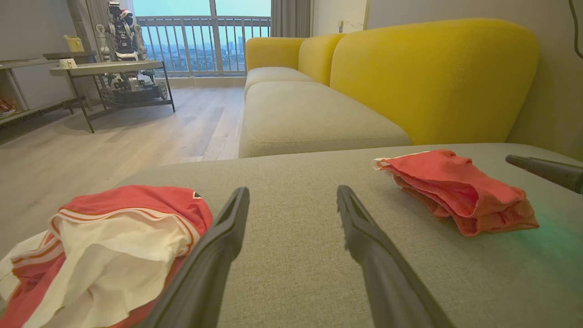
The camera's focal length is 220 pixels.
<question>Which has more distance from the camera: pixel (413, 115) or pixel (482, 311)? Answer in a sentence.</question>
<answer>Of pixel (482, 311) and pixel (413, 115), the camera is farther from pixel (413, 115).</answer>
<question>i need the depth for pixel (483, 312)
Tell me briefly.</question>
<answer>The scene depth at pixel (483, 312) is 19.9 cm.</answer>
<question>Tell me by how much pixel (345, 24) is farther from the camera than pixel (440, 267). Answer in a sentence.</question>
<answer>The depth of pixel (345, 24) exceeds that of pixel (440, 267) by 181.5 cm.</answer>
